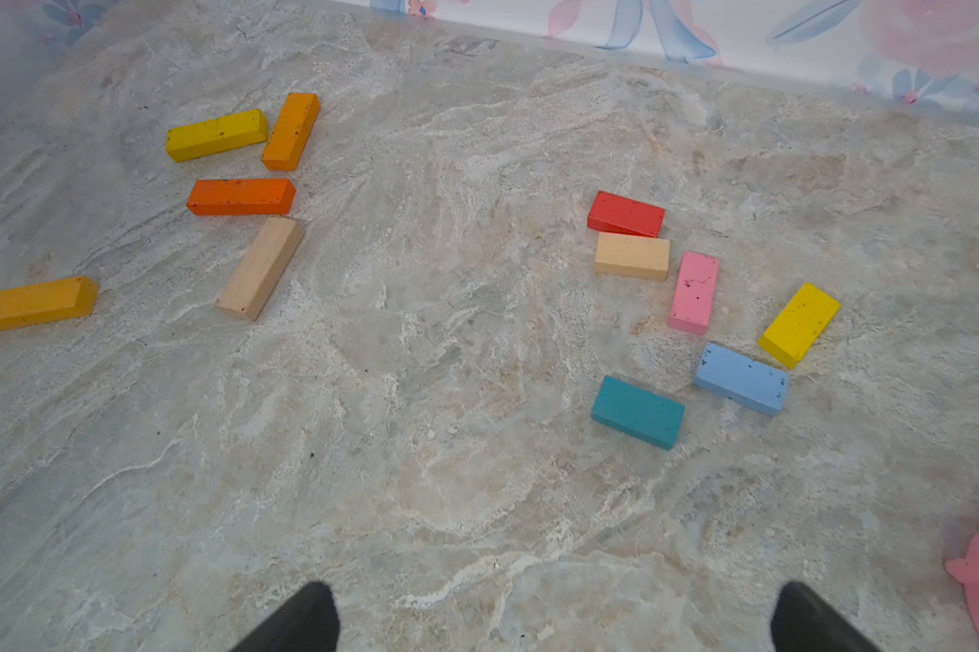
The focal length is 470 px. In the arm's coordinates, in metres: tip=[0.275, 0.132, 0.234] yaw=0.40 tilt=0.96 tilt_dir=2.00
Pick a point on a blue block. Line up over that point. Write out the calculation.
Blue block: at (632, 410)
Going straight down, the gripper lands at: (573, 610)
Offset right in the picture ≈ 0.042 m
Offset up in the picture ≈ 0.117 m
Picture right, in the arm's axes = (cos(yaw), sin(yaw)) = (cos(0.40), sin(0.40)) = (0.921, 0.389)
Picture up, in the arm's axes = (-sin(yaw), cos(yaw)) = (-0.389, 0.921)
Move = offset right × picture right + offset up × picture up = 0.042 × (0.921, 0.389) + 0.117 × (-0.389, 0.921) = (-0.007, 0.124) m
Target = tip + move = (0.275, 0.132) + (-0.007, 0.124) = (0.268, 0.256) m
Distance to move = √((-0.007)² + 0.124²) = 0.124 m
Lined up already (within 0.02 m)? 0.124 ≥ 0.02, so no
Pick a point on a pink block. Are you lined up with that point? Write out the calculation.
Pink block: at (692, 306)
Going straight down, the gripper lands at: (573, 610)
Offset right in the picture ≈ 0.092 m
Offset up in the picture ≈ 0.195 m
Picture right, in the arm's axes = (cos(yaw), sin(yaw)) = (cos(0.40), sin(0.40)) = (0.921, 0.389)
Picture up, in the arm's axes = (-sin(yaw), cos(yaw)) = (-0.389, 0.921)
Move = offset right × picture right + offset up × picture up = 0.092 × (0.921, 0.389) + 0.195 × (-0.389, 0.921) = (0.009, 0.215) m
Target = tip + move = (0.275, 0.132) + (0.009, 0.215) = (0.284, 0.347) m
Distance to move = √(0.009² + 0.215²) = 0.215 m
Lined up (within 0.02 m)? 0.215 ≥ 0.02, so no
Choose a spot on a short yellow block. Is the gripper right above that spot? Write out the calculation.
Short yellow block: at (789, 338)
Going straight down, the gripper lands at: (573, 610)
Offset right in the picture ≈ 0.161 m
Offset up in the picture ≈ 0.168 m
Picture right, in the arm's axes = (cos(yaw), sin(yaw)) = (cos(0.40), sin(0.40)) = (0.921, 0.389)
Picture up, in the arm's axes = (-sin(yaw), cos(yaw)) = (-0.389, 0.921)
Move = offset right × picture right + offset up × picture up = 0.161 × (0.921, 0.389) + 0.168 × (-0.389, 0.921) = (0.083, 0.217) m
Target = tip + move = (0.275, 0.132) + (0.083, 0.217) = (0.358, 0.349) m
Distance to move = √(0.083² + 0.217²) = 0.232 m
Lined up (within 0.02 m)? 0.232 ≥ 0.02, so no
